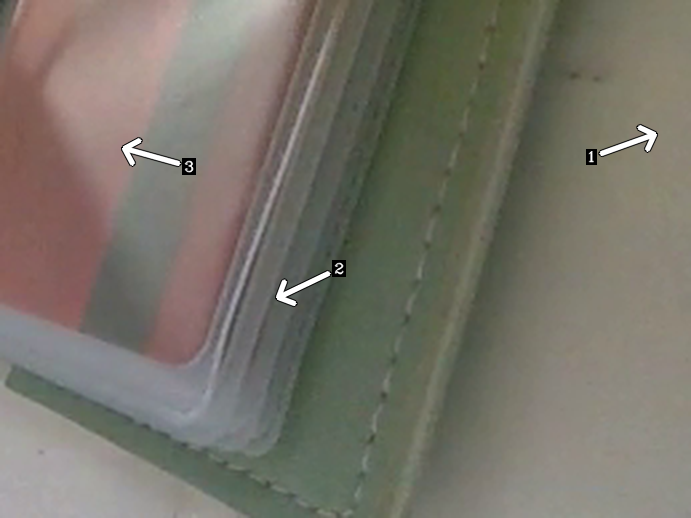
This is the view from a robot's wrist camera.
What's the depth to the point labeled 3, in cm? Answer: 10.1 cm.
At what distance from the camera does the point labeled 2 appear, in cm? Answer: 8.5 cm.
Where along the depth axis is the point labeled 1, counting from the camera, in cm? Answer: 7.8 cm.
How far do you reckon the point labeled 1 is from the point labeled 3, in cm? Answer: 5.0 cm.
